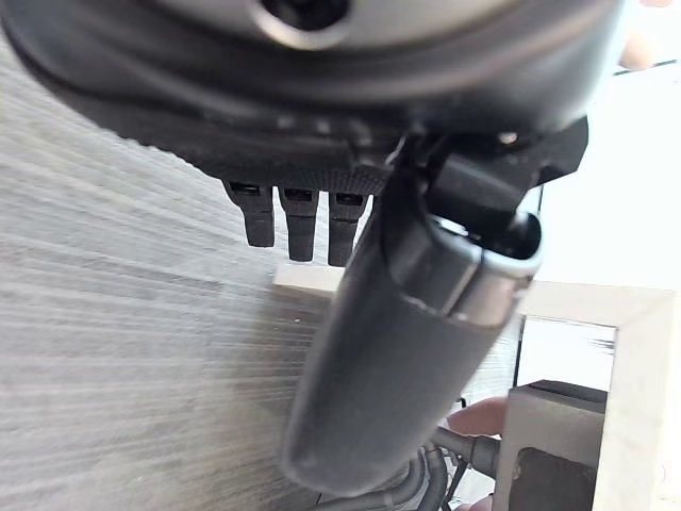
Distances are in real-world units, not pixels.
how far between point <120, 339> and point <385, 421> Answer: 72cm
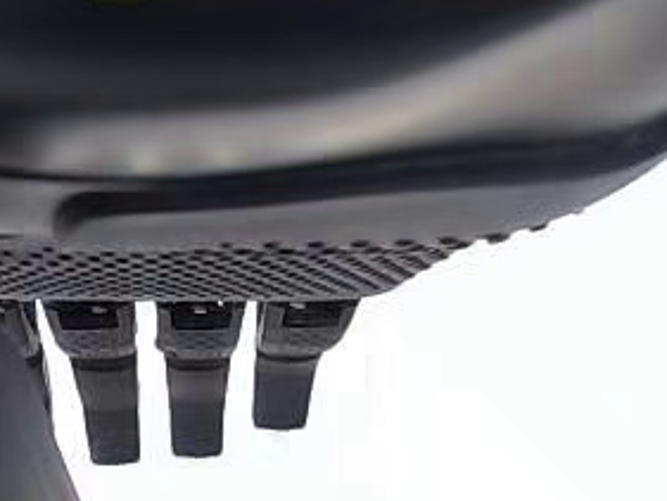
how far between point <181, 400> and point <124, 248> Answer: 12cm
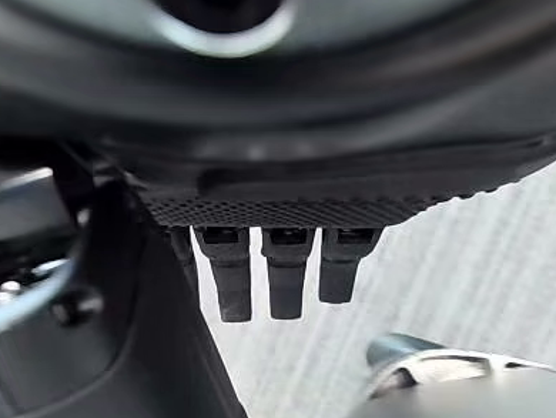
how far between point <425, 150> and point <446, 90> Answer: 1cm
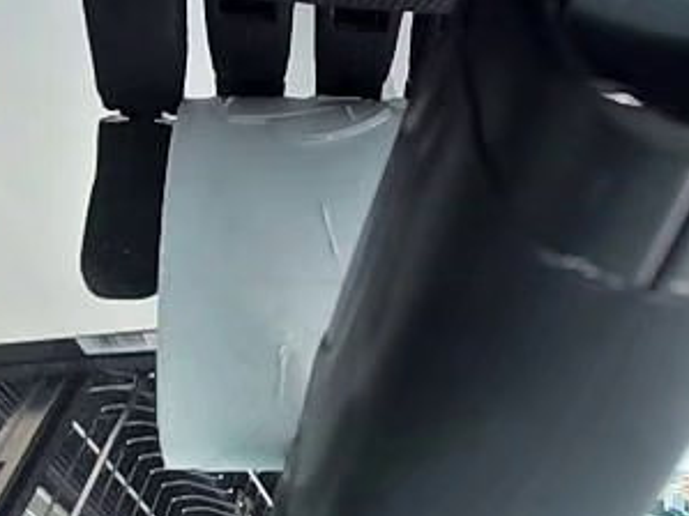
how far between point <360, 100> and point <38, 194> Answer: 27cm
